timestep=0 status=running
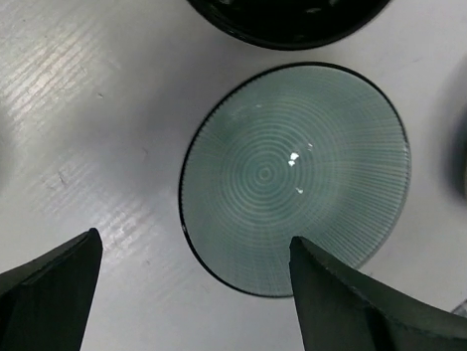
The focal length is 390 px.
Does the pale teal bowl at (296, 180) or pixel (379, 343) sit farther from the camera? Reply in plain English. the pale teal bowl at (296, 180)
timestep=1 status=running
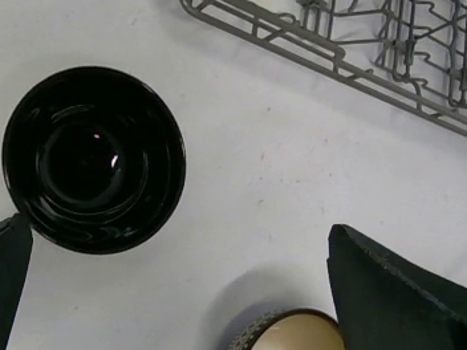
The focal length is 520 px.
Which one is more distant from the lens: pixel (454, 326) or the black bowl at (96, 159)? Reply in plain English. The black bowl at (96, 159).
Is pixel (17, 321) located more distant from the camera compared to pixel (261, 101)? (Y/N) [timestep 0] N
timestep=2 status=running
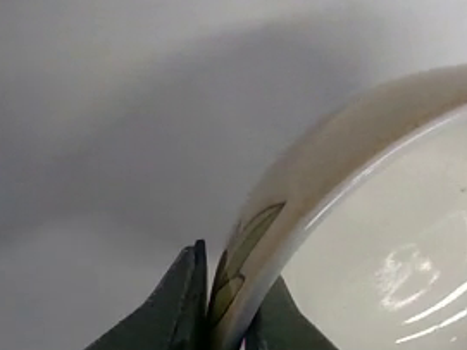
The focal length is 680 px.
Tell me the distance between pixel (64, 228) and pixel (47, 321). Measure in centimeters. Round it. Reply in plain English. It's about 3 cm.
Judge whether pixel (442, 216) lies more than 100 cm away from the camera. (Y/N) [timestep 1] N
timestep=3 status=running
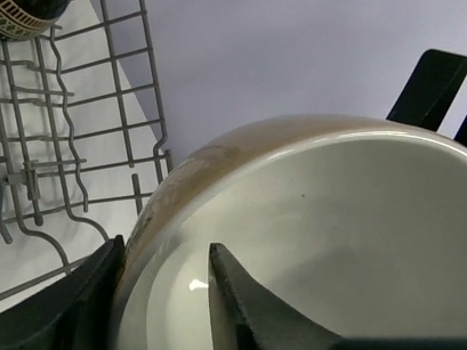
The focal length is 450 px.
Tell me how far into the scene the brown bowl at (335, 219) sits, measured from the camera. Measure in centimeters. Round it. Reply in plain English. The camera is 17 cm from the brown bowl at (335, 219).
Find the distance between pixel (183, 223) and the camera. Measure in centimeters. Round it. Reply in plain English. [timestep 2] Looks like 20 cm.
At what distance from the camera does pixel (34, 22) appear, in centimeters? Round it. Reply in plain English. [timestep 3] Depth: 30 cm.
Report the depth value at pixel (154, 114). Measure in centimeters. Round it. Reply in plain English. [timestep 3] I'd say 58 cm.
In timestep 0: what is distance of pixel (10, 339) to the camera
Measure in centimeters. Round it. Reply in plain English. Around 8 cm.
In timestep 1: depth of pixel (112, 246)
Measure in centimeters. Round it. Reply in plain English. Around 30 cm.
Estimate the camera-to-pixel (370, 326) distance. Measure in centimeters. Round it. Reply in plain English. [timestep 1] Close to 11 cm.
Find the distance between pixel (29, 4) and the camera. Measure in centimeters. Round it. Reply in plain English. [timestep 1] Looks like 35 cm.
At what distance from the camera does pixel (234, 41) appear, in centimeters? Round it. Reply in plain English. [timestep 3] The camera is 52 cm from pixel (234, 41).
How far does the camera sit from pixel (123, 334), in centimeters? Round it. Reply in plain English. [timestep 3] About 11 cm.
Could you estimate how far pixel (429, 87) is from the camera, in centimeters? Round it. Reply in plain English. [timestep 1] Looks like 55 cm.
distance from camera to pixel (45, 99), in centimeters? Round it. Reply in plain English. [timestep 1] Estimated at 30 cm.
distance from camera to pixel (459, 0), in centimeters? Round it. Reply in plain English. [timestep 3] It's 46 cm away.
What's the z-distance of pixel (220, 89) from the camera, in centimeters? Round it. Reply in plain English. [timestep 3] It's about 56 cm away.
